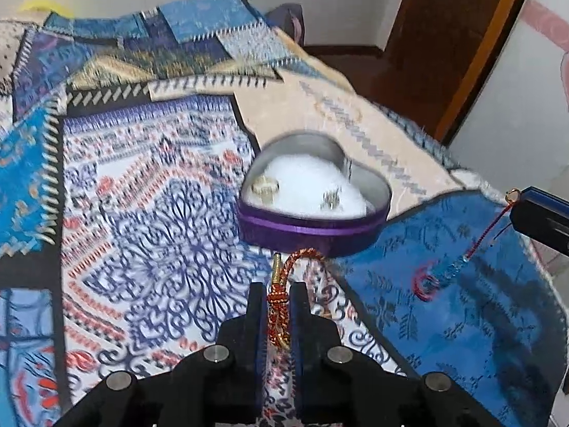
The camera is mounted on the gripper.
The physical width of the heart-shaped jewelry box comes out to 9 centimeters.
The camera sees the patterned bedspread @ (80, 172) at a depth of 21 centimeters.
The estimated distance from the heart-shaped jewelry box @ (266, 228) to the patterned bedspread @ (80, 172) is 16 centimeters.
